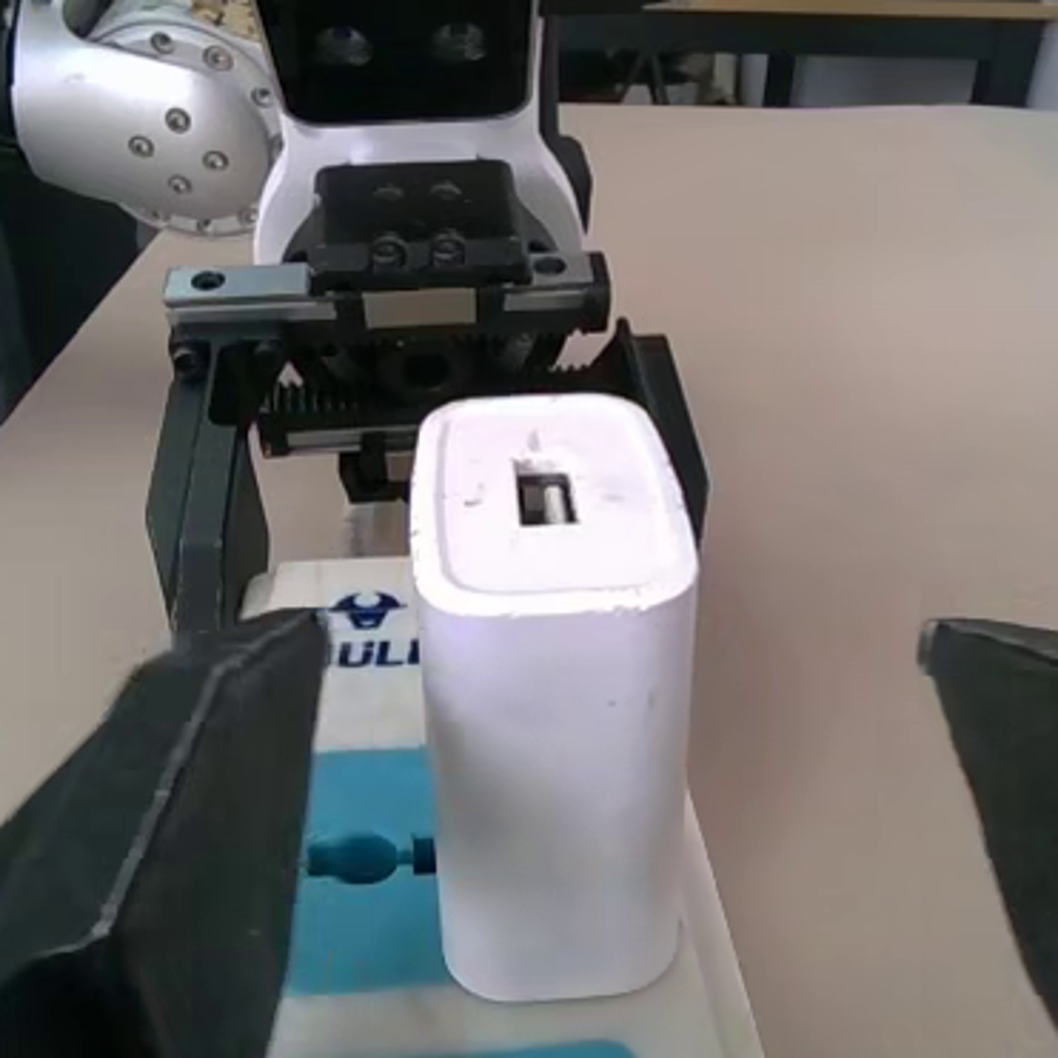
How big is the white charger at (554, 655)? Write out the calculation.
Physical size ≈ 6.3 cm
Edges: (554, 397), (554, 999)
Apparent size = 999 − 397 = 602 px
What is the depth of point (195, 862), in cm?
6.6
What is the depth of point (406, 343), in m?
0.196
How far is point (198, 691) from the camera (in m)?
0.075
